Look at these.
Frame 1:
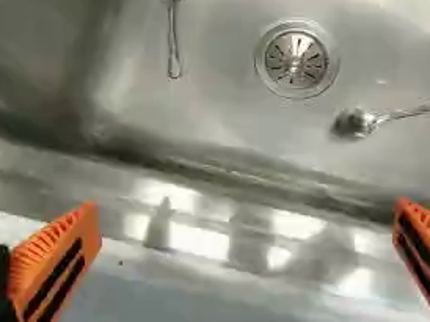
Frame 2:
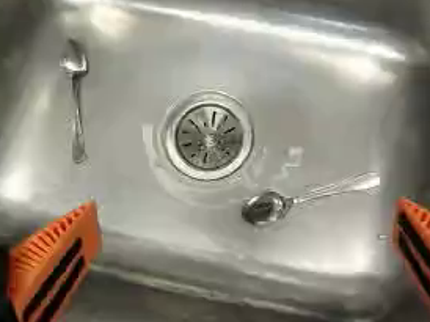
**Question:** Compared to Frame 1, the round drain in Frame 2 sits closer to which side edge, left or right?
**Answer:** left

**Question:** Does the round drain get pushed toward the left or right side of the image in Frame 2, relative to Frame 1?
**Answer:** left

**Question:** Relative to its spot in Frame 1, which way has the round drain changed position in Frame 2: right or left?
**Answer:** left

